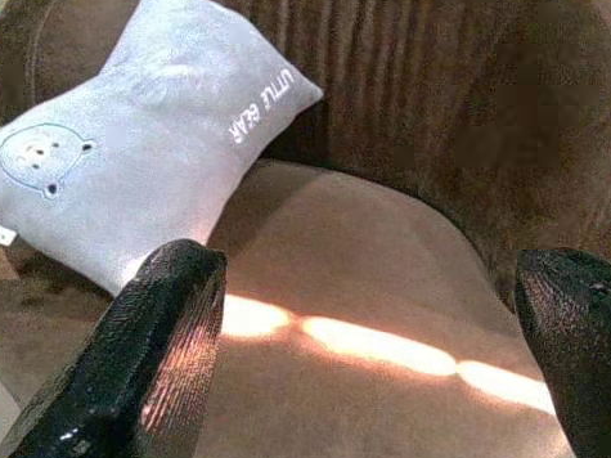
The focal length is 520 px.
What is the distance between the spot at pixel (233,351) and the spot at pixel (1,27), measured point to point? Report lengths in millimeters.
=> Roughly 527 mm in a straight line.
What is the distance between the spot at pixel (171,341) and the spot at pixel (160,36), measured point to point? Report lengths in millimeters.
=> Roughly 633 mm in a straight line.
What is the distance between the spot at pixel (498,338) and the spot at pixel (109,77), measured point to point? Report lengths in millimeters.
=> Roughly 532 mm in a straight line.
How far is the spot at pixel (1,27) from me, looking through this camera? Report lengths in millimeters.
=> About 698 mm from the camera.
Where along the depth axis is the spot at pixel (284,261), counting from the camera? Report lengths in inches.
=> Maybe 25.4 in.
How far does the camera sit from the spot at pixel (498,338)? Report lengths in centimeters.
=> 59.8 cm.
